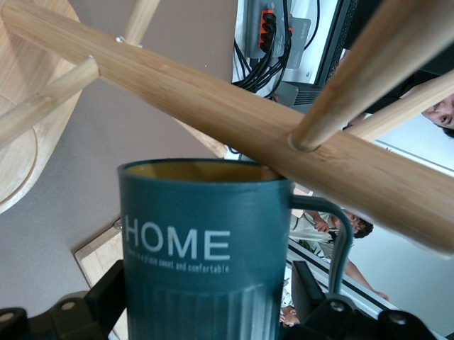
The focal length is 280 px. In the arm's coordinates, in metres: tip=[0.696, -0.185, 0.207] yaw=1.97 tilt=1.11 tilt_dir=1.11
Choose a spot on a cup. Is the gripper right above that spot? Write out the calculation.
Cup: pixel (206, 241)
Where the gripper would land: (37, 142)
Error right in the image: about -0.013 m (measured parallel to the ground, though from here the point appears right of the landing spot)
Error up in the image: about 0.078 m (measured parallel to the ground, though from here the point appears below the landing spot)
Image right, in the arm's axes = (cos(yaw), sin(yaw)) = (cos(1.97), sin(1.97)) = (-0.389, 0.921)
Image up, in the arm's axes = (-sin(yaw), cos(yaw)) = (-0.921, -0.389)
Move = error right * image right + error up * image up = -0.013 * (-0.389, 0.921) + 0.078 * (-0.921, -0.389) = (-0.067, -0.042) m
Goal = tip + move = (0.696, -0.185) + (-0.067, -0.042) = (0.629, -0.227) m
Distance to move = sqrt((-0.067)^2 + (-0.042)^2) = 0.079 m
Lined up (within 0.02 m)? 0.079 >= 0.02, so no
